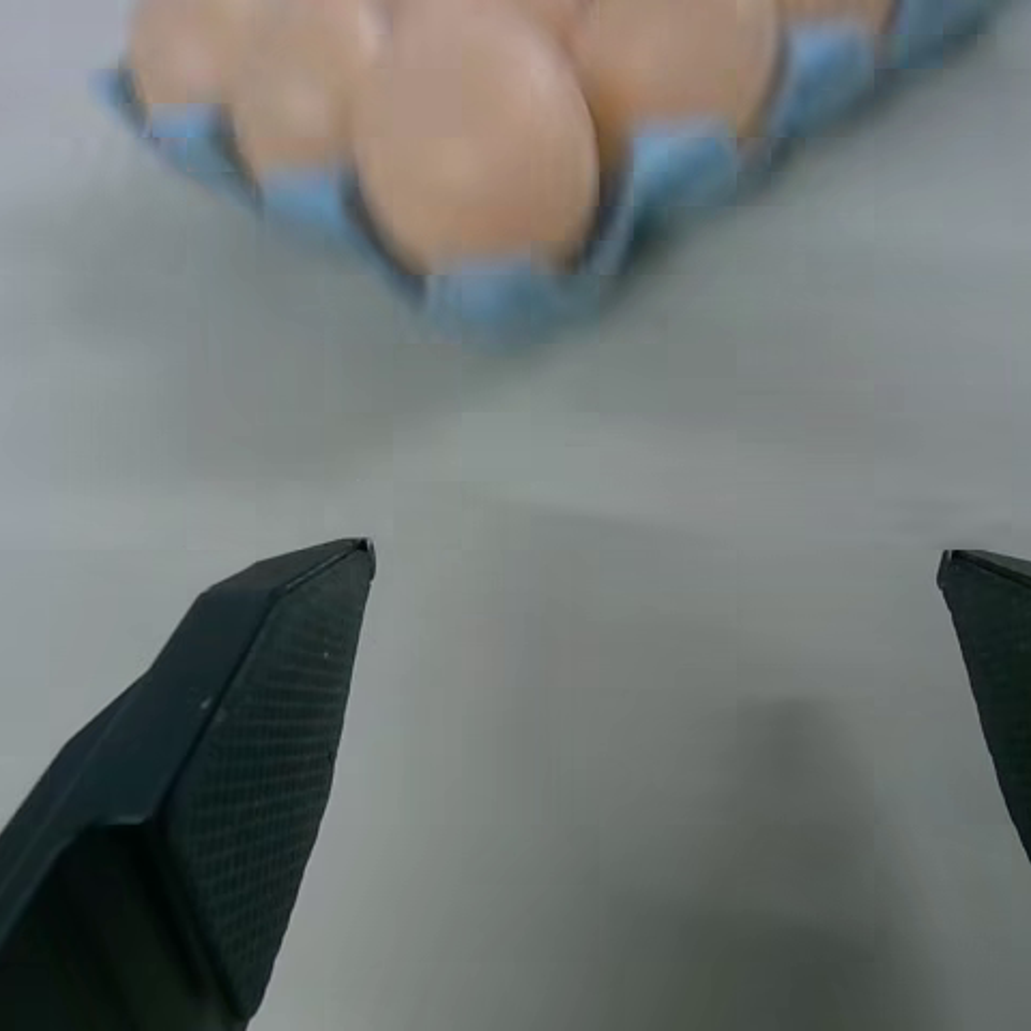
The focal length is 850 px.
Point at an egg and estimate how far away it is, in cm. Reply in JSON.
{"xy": [477, 160], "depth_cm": 13.7}
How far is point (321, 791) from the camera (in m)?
0.084
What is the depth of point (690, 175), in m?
0.152
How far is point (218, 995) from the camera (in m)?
0.063
